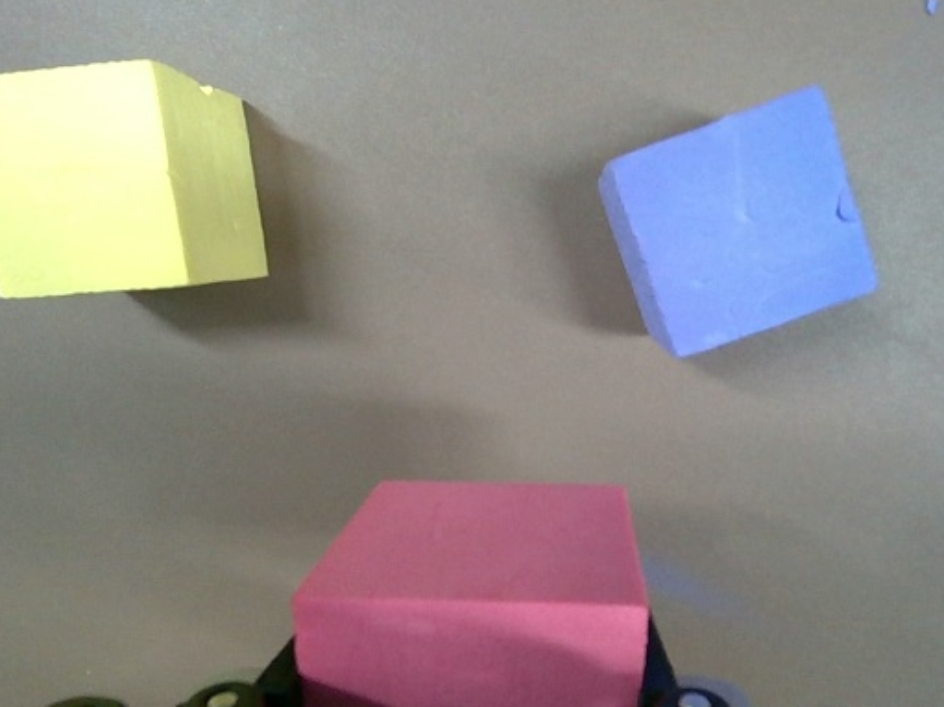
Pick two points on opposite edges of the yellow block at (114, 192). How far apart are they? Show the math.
Physical span: about 6.2 cm
Endpoints: (101, 65), (124, 289)
Span in the image = sqrt((124 - 101)^2 + (289 - 65)^2) = 225 px
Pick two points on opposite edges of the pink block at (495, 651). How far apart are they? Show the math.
Physical span: about 5.8 cm
Endpoints: (298, 651), (643, 651)
Span in the image = 643 - 298 = 345 px
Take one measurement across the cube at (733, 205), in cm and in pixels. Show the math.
Physical span: about 5.8 cm
Endpoints: (705, 126), (776, 326)
Span in the image = sqrt((776 - 705)^2 + (326 - 126)^2) = 212 px
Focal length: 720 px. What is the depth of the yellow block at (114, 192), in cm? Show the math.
Distance = focal length * physical span / span in the image = 720 * 6.2 / 225 = 19.8 cm
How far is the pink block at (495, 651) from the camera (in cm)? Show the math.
Distance = focal length * physical span / span in the image = 720 * 5.8 / 345 = 12.1 cm
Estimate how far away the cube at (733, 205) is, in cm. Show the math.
Distance = focal length * physical span / span in the image = 720 * 5.8 / 212 = 19.7 cm
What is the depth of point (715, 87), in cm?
24.5
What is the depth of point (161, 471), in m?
0.281
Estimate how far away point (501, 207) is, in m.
0.256
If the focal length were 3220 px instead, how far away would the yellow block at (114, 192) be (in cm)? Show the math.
Distance = focal length * physical span / span in the image = 3220 * 6.2 / 225 = 88.7 cm
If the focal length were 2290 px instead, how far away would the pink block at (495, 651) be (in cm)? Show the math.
Distance = focal length * physical span / span in the image = 2290 * 5.8 / 345 = 38.5 cm
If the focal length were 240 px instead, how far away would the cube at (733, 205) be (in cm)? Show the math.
Distance = focal length * physical span / span in the image = 240 * 5.8 / 212 = 6.6 cm
